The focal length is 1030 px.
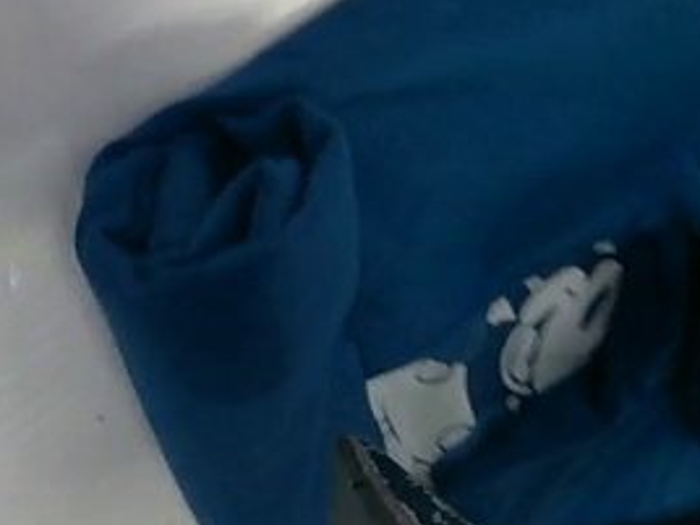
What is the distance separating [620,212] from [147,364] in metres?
0.120

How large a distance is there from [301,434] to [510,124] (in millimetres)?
79

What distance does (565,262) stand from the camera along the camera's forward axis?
256 millimetres

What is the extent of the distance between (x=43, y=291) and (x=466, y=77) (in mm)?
95

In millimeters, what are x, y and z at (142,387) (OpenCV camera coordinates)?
(-39, 24, 189)

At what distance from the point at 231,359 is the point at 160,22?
0.198 ft

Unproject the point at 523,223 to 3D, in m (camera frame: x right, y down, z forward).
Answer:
(0.038, -0.008, 0.240)

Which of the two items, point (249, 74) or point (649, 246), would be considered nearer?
point (249, 74)

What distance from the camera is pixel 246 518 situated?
208mm

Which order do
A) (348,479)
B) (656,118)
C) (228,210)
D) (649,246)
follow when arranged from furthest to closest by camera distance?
(649,246) > (656,118) > (228,210) > (348,479)

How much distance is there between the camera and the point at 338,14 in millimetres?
195

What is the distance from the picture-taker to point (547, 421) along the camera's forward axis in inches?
10.88

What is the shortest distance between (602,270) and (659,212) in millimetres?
29

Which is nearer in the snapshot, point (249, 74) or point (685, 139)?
point (249, 74)

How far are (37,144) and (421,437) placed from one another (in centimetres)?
12.9

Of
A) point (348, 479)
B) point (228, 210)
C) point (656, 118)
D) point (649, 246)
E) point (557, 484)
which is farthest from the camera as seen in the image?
point (557, 484)

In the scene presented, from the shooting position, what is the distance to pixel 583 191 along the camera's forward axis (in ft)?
0.808

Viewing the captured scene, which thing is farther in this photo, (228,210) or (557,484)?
(557,484)

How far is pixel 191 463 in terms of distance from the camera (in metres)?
0.197

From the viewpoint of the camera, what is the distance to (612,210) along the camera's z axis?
9.73 inches

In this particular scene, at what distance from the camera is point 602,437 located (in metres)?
0.284

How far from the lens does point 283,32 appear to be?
19.2cm

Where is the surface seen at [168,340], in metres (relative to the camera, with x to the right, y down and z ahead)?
(-0.032, 0.014, 0.179)
